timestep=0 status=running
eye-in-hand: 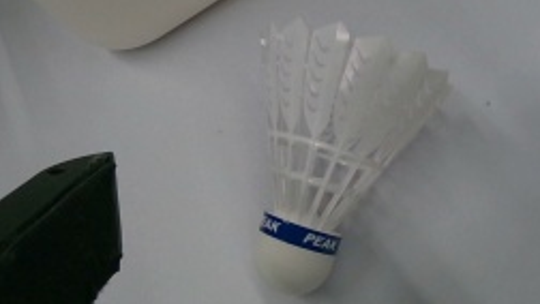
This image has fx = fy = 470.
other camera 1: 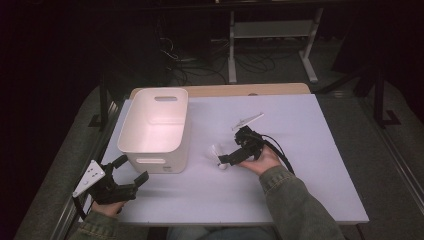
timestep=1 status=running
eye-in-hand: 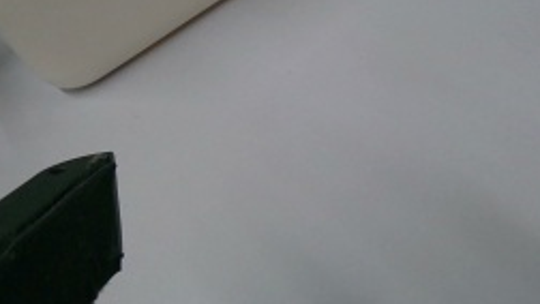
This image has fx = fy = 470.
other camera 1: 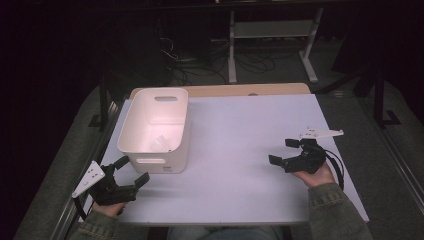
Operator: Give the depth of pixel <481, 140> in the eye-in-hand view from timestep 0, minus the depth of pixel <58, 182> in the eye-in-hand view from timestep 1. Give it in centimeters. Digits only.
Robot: 9.1
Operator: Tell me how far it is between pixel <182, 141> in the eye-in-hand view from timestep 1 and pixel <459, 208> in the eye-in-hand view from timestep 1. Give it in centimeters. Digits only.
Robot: 15.9
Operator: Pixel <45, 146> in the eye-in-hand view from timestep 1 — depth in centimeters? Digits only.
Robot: 31.9
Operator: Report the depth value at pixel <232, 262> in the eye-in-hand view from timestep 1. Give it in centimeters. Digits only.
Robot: 21.7
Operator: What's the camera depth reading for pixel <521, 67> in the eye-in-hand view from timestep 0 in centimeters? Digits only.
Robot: 16.5
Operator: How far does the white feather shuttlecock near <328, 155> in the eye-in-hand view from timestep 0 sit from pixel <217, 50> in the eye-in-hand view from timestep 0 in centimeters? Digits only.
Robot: 9.9
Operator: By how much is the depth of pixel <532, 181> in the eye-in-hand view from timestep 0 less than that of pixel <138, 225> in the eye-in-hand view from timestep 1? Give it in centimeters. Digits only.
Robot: 9.9
